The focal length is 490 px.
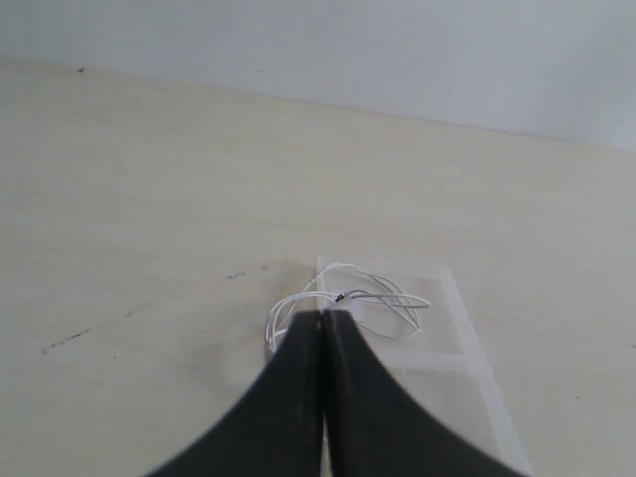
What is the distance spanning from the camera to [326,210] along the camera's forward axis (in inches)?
18.59

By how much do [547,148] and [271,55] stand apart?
39.4 cm

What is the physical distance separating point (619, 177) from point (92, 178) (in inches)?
24.63

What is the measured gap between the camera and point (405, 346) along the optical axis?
1.140 ft

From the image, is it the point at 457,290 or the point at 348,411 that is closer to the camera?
the point at 348,411

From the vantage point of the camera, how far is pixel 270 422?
0.071 m

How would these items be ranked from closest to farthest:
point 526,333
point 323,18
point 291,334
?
point 291,334 → point 526,333 → point 323,18

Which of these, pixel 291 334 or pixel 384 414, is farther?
pixel 291 334

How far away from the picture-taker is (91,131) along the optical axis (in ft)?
1.714

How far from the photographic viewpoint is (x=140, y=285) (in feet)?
1.169

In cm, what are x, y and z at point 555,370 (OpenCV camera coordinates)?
(17.0, 11.0, 35.2)

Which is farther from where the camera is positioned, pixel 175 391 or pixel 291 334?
pixel 175 391

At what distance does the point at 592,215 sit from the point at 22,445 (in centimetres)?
55.4

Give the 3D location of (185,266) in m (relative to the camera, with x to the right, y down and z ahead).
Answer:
(-0.101, 0.039, 0.379)

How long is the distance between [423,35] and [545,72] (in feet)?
0.563

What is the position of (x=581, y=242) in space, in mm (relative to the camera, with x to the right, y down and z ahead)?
(266, 27, 495)

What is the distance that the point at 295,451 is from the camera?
0.207ft

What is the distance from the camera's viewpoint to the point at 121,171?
1.545 feet

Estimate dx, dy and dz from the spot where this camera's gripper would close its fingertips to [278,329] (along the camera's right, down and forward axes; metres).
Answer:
(-0.028, 0.047, 0.222)

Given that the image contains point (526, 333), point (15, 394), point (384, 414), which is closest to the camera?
point (384, 414)

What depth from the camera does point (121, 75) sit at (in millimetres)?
654

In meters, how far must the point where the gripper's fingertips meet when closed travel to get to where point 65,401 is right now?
0.225

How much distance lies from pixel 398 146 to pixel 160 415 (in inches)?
17.00

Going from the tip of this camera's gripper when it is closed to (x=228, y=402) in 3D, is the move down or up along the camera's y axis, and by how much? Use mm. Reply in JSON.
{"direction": "down", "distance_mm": 79}

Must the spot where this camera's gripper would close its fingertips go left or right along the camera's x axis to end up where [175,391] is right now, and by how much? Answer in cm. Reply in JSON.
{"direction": "left", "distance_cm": 8.6}

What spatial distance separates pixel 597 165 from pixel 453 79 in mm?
223

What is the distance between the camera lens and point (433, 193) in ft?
1.742
